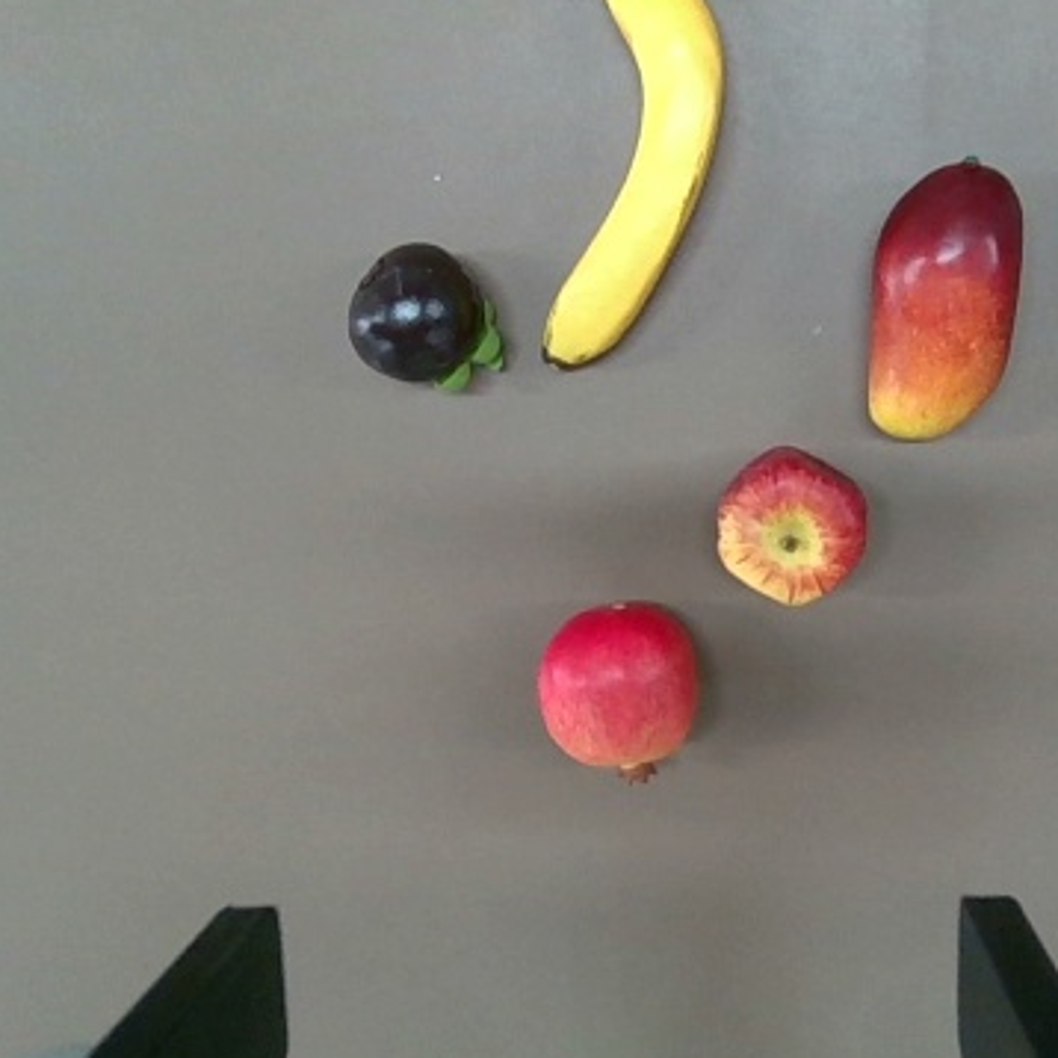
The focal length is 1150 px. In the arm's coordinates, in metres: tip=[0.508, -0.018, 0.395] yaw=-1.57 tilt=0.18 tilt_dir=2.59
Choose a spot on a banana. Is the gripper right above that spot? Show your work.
Banana: pixel (663, 16)
Spot straight below the gripper: (757, 424)
Gap right in the picture ≈ -0.037 m
Gap up in the picture ≈ 0.183 m
Picture right, in the arm's axes = (cos(yaw), sin(yaw)) = (cos(-1.57), sin(-1.57)) = (0.001, -1.000)
Picture up, in the arm's axes = (-sin(yaw), cos(yaw)) = (1.000, 0.001)
Move = gap right * picture right + gap up * picture up = -0.037 * (0.001, -1.000) + 0.183 * (1.000, 0.001) = (0.183, 0.037) m
New position = tip + move = (0.508, -0.018) + (0.183, 0.037) = (0.691, 0.019) m
Length of the move = sqrt(0.183^2 + 0.037^2) = 0.187 m
Lined up (within 0.02 m)? 0.187 >= 0.02, so no
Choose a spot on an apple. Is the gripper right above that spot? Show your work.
Apple: pixel (793, 518)
Spot straight below the gripper: (757, 424)
Gap right in the picture ≈ 0.018 m
Gap up in the picture ≈ -0.032 m
Picture right, in the arm's axes = (cos(yaw), sin(yaw)) = (cos(-1.57), sin(-1.57)) = (0.001, -1.000)
Picture up, in the arm's axes = (-sin(yaw), cos(yaw)) = (1.000, 0.001)
Move = gap right * picture right + gap up * picture up = 0.018 * (0.001, -1.000) + (-0.032) * (1.000, 0.001) = (-0.032, -0.018) m
New position = tip + move = (0.508, -0.018) + (-0.032, -0.018) = (0.476, -0.036) m
Length of the move = sqrt((-0.032)^2 + (-0.018)^2) = 0.037 m
Lined up (within 0.02 m)? 0.037 >= 0.02, so no
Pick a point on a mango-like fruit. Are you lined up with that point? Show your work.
Mango-like fruit: pixel (944, 305)
Spot straight below the gripper: (757, 424)
Gap right in the picture ≈ 0.082 m
Gap up in the picture ≈ 0.060 m
Picture right, in the arm's axes = (cos(yaw), sin(yaw)) = (cos(-1.57), sin(-1.57)) = (0.001, -1.000)
Picture up, in the arm's axes = (-sin(yaw), cos(yaw)) = (1.000, 0.001)
Move = gap right * picture right + gap up * picture up = 0.082 * (0.001, -1.000) + 0.060 * (1.000, 0.001) = (0.060, -0.082) m
New position = tip + move = (0.508, -0.018) + (0.060, -0.082) = (0.568, -0.100) m
Length of the move = sqrt(0.060^2 + (-0.082)^2) = 0.102 m
Lined up (within 0.02 m)? 0.102 >= 0.02, so no
